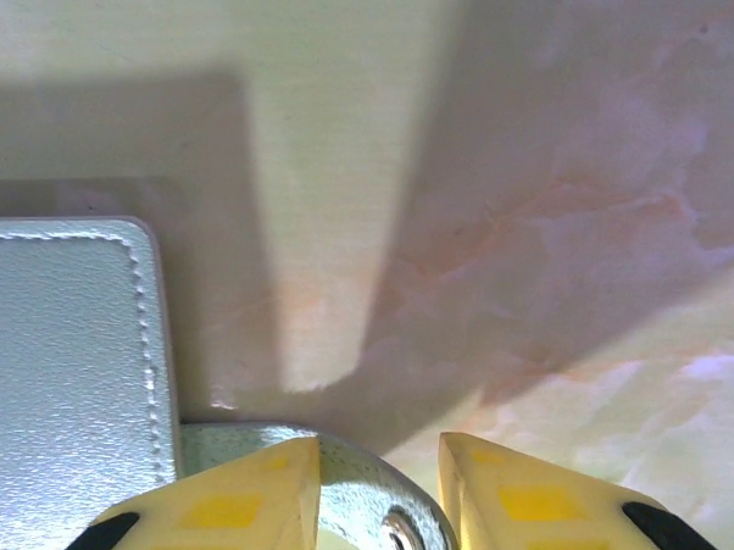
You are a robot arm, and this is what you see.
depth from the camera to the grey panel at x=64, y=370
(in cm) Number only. 9.1
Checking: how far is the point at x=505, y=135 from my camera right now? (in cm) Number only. 8.3
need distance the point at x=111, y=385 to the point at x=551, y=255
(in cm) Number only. 8.8
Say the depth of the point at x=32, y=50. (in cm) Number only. 7.8
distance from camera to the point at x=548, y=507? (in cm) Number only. 6.7
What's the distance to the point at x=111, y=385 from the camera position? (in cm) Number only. 9.2
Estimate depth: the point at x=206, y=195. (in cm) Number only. 8.5
